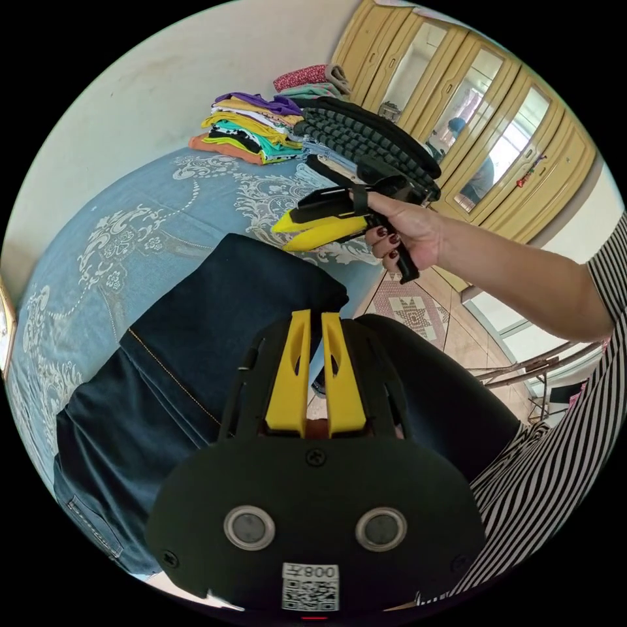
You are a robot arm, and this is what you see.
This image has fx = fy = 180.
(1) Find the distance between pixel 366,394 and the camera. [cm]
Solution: In camera coordinates, pixel 366,394 has a depth of 7.2 centimeters.
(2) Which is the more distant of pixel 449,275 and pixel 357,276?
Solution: Seen from the camera, of pixel 449,275 and pixel 357,276 the further one is pixel 449,275.
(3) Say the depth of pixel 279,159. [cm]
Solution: Pixel 279,159 is at a depth of 46.2 centimeters.
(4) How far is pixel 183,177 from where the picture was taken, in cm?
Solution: From where the picture was taken, pixel 183,177 is about 36.2 centimeters away.
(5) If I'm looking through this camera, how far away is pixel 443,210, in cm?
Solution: As far as I can tell, pixel 443,210 is 99.8 centimeters from the camera.
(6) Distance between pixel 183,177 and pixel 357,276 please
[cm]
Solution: From pixel 183,177 to pixel 357,276 it is 58.6 centimeters.
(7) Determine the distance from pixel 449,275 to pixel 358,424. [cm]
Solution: The segment joining pixel 449,275 and pixel 358,424 has a length of 171.2 centimeters.
